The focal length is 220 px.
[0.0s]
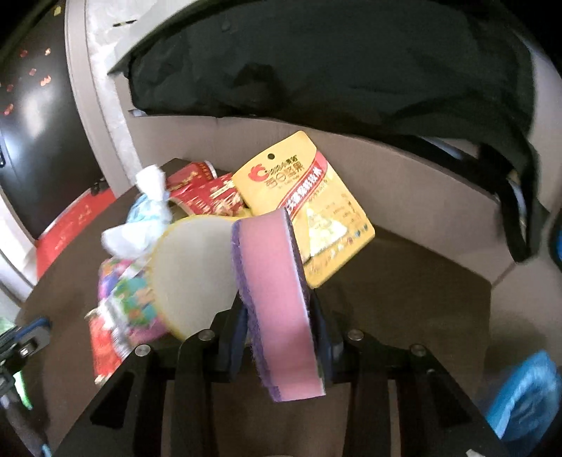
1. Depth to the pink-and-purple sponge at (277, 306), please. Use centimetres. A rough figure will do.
9 cm.
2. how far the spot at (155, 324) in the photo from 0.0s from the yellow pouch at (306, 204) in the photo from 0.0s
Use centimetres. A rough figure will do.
17 cm.
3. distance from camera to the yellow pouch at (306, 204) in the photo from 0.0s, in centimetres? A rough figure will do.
22 cm.
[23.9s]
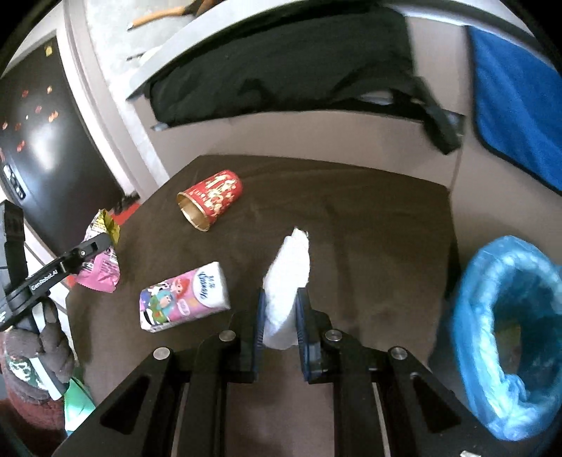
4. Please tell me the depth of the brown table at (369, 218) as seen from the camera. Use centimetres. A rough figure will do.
25 cm.
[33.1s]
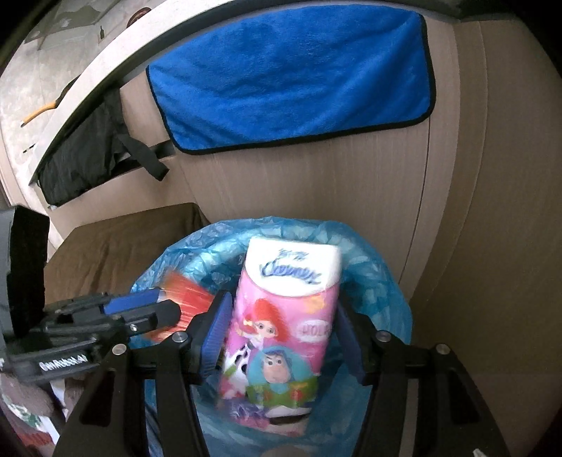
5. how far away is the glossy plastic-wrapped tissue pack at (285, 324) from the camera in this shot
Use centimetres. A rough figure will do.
9 cm.
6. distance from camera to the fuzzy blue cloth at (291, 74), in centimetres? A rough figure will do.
19 cm.
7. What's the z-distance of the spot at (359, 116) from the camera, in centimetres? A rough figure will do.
21 cm.
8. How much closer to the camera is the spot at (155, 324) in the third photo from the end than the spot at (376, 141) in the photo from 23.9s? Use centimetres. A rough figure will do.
15 cm.
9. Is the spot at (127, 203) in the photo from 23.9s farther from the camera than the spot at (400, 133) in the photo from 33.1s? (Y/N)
Y.
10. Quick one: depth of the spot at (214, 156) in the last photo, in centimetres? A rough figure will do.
29 cm.
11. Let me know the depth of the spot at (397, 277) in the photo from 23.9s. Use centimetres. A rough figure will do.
19 cm.
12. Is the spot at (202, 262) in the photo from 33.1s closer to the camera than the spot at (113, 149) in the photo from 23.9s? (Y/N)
Y.
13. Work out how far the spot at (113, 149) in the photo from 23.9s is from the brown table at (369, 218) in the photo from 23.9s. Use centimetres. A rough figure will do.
93 cm.
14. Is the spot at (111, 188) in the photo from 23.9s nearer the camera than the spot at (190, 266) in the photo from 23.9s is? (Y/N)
N.
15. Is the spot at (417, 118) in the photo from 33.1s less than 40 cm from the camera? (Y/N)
Y.
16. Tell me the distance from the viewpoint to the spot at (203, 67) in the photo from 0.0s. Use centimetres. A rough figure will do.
20 cm.
